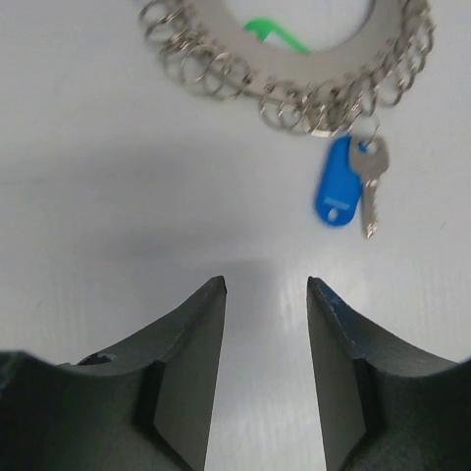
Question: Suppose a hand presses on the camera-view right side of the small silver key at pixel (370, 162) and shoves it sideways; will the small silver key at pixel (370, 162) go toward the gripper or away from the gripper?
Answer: toward the gripper

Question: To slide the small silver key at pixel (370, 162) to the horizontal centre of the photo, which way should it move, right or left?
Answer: left

